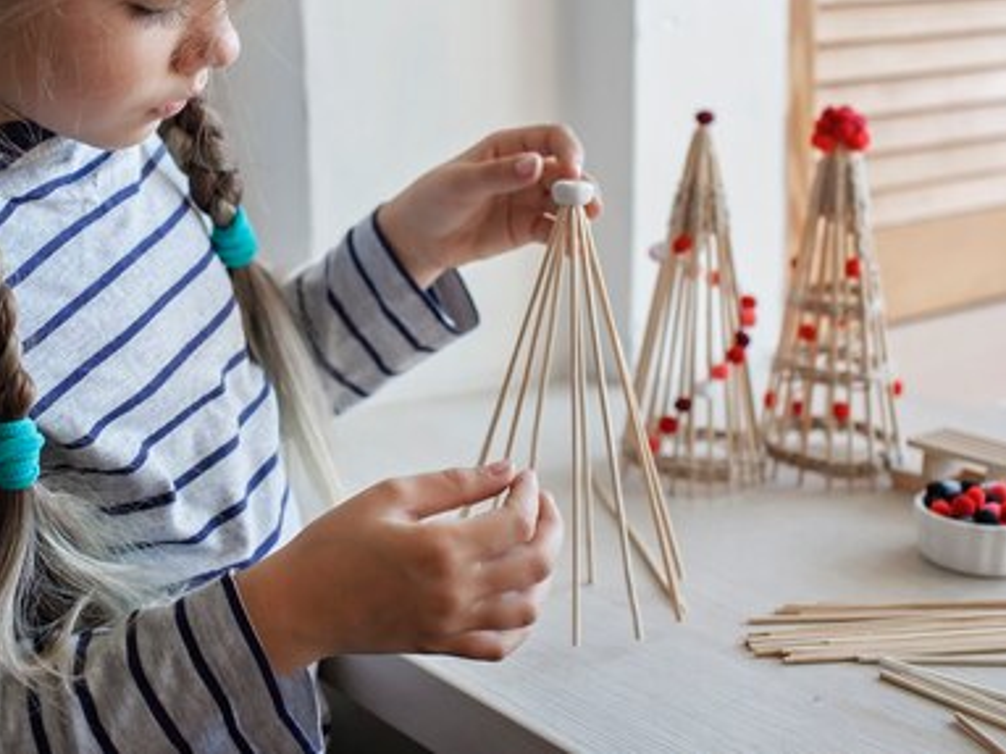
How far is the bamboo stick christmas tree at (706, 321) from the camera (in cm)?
93.8
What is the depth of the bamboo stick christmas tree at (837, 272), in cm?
94.5
